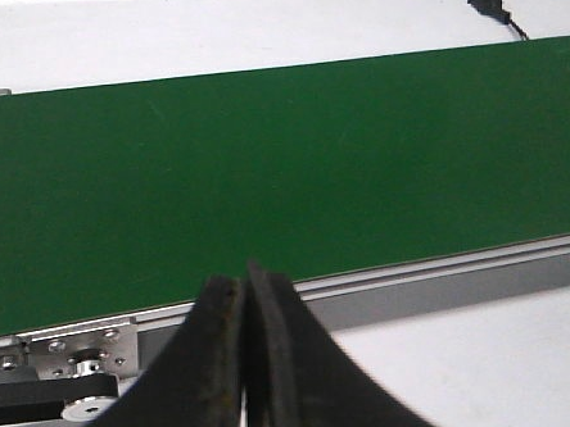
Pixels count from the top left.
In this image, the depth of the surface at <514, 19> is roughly 0.563 metres.
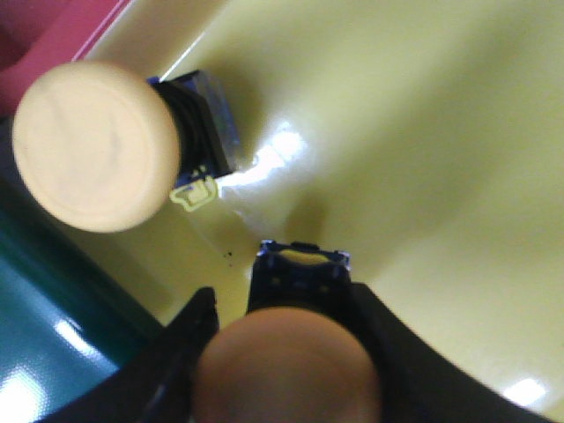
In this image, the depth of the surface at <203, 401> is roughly 0.083 metres.
